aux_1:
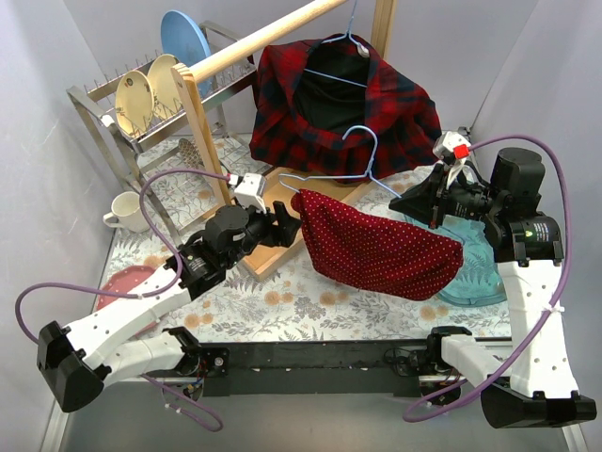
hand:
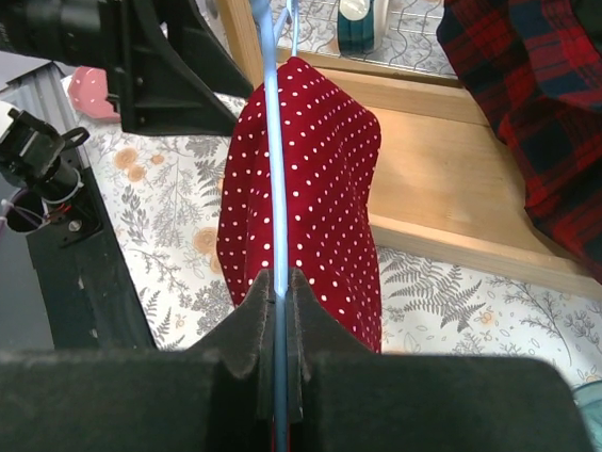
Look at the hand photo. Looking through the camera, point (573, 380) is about 0.447 m away.
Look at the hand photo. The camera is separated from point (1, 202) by 0.643 m.
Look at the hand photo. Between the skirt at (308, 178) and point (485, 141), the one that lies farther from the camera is point (485, 141).
